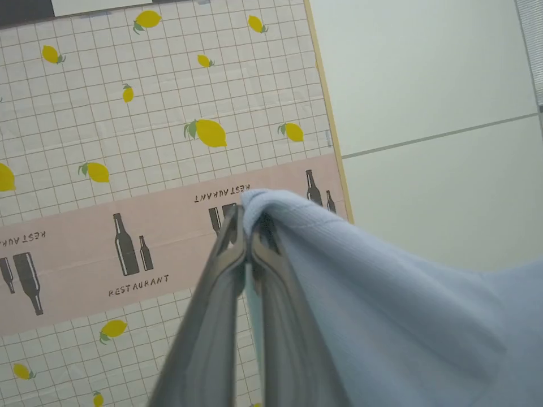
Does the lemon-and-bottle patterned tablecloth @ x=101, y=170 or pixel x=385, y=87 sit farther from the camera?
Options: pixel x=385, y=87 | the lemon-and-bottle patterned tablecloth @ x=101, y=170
pixel x=385, y=87

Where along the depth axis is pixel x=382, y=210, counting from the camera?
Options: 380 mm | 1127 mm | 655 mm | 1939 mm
1127 mm

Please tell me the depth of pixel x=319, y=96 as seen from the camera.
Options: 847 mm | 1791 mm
847 mm

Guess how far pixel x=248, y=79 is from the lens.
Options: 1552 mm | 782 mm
782 mm

